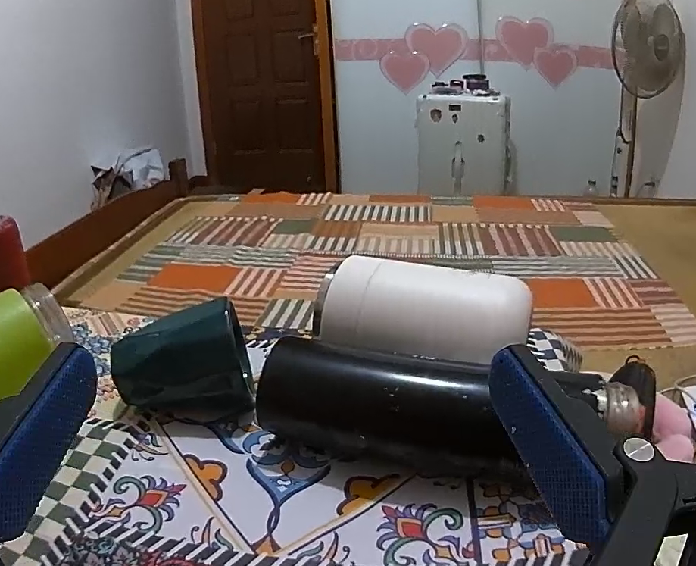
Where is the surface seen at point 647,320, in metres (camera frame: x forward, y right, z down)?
(0.688, 0.519, 0.082)

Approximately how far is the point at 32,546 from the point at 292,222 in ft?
3.473

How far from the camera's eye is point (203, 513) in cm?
22.0

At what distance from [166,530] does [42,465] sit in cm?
16.2

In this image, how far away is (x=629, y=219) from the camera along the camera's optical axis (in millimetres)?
1142

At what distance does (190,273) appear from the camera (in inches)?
36.70

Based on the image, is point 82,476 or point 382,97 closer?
point 82,476

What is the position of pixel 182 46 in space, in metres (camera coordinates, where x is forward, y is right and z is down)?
(2.509, -1.014, -1.457)

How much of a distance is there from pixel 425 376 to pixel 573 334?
1.814 feet

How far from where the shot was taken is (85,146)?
5.687 feet

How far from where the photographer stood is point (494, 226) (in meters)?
1.123

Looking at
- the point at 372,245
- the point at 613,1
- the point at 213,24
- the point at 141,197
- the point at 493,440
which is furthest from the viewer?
the point at 213,24

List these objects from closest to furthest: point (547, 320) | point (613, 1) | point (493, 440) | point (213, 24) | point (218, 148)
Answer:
point (493, 440)
point (547, 320)
point (613, 1)
point (213, 24)
point (218, 148)

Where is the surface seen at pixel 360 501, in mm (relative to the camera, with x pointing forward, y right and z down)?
(234, 9, 119)

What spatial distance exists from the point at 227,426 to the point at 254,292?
23.02 inches

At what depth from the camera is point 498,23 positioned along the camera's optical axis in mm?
1793

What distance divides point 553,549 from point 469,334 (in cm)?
13.3

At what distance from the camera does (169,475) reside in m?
0.244

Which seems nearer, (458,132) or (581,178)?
(458,132)

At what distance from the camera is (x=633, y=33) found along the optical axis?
1.281 meters

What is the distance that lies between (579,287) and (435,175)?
1071mm

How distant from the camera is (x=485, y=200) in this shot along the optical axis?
4.337ft

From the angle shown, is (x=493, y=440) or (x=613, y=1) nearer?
(x=493, y=440)
